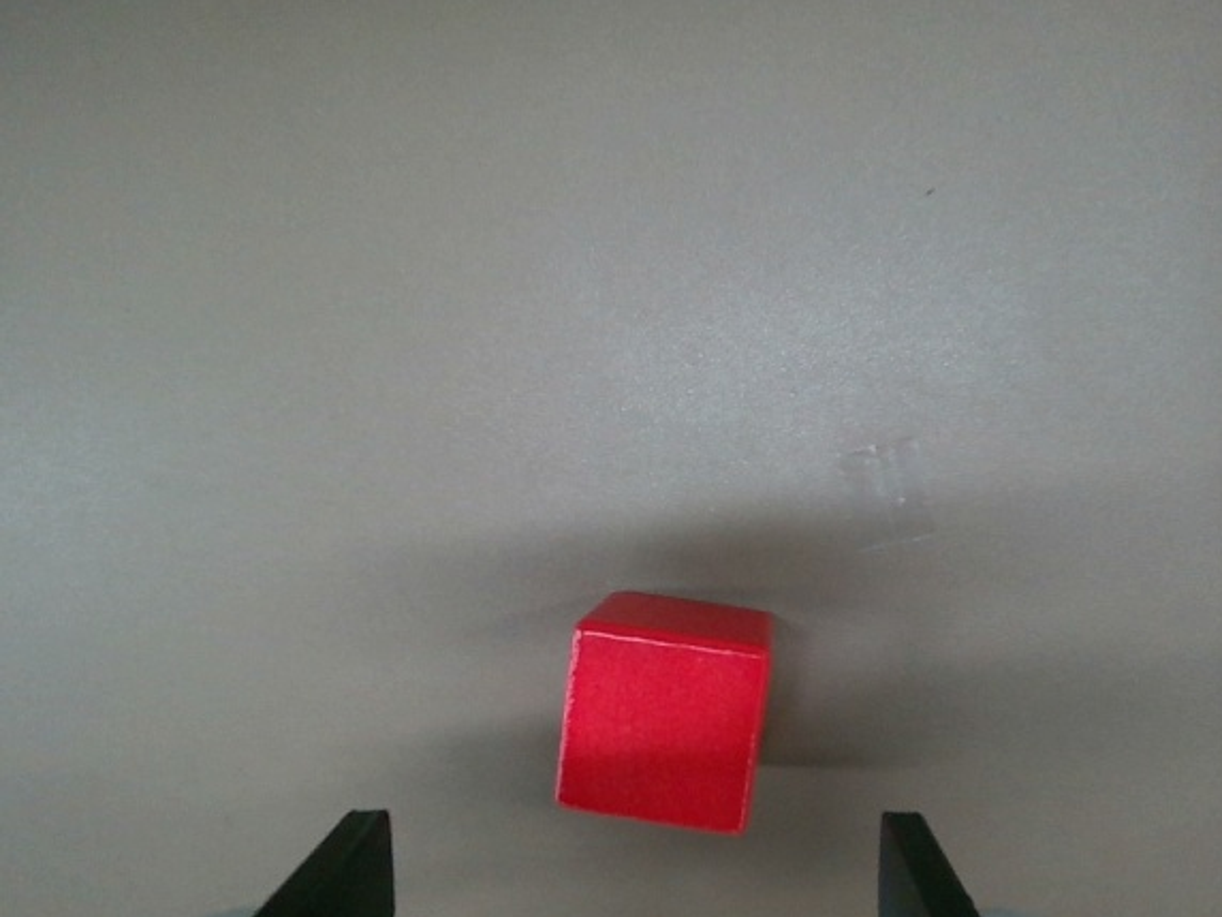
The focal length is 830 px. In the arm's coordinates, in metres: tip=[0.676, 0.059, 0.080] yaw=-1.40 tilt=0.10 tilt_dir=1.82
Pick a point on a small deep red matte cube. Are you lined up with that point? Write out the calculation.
Small deep red matte cube: pixel (667, 689)
Where the gripper would land: (665, 751)
Error right in the image ≈ 0.001 m
Error up in the image ≈ 0.015 m
Image right, in the arm's axes = (cos(yaw), sin(yaw)) = (cos(-1.40), sin(-1.40)) = (0.170, -0.985)
Image up, in the arm's axes = (-sin(yaw), cos(yaw)) = (0.985, 0.170)
Move = error right × image right + error up × image up = 0.001 × (0.170, -0.985) + 0.015 × (0.985, 0.170) = (0.015, 0.002) m
New position = tip + move = (0.676, 0.059) + (0.015, 0.002) = (0.691, 0.061) m
Length of the move = √(0.015² + 0.002²) = 0.015 m
Lined up (within 0.02 m)? 0.015 < 0.02, so yes
